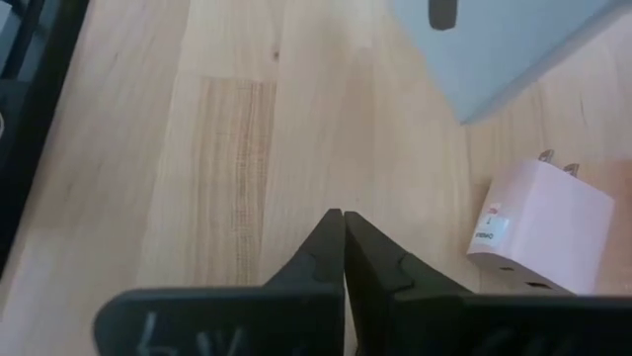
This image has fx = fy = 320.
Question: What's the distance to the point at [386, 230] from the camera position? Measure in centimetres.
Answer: 13.8

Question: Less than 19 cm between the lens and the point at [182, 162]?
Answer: Yes.

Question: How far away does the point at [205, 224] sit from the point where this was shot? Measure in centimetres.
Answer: 13.0

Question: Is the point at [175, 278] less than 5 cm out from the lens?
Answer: No.

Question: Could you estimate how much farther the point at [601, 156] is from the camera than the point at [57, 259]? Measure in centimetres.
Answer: 4.4

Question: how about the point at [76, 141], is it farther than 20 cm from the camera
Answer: No.

